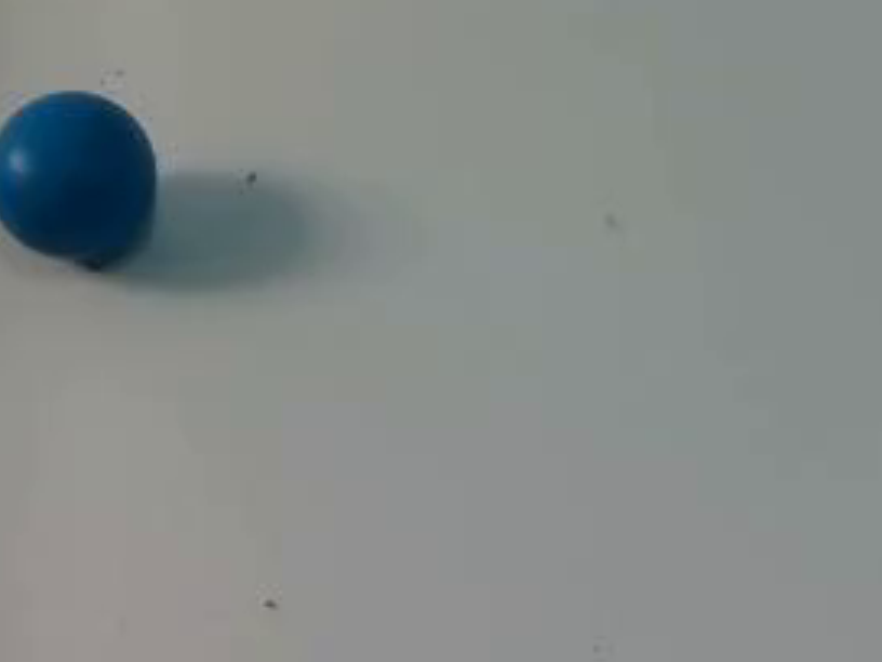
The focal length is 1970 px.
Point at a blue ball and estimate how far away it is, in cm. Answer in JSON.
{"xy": [69, 167], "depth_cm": 48.8}
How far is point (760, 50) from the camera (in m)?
0.570
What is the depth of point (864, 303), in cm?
50.5
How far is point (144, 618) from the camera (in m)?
0.449
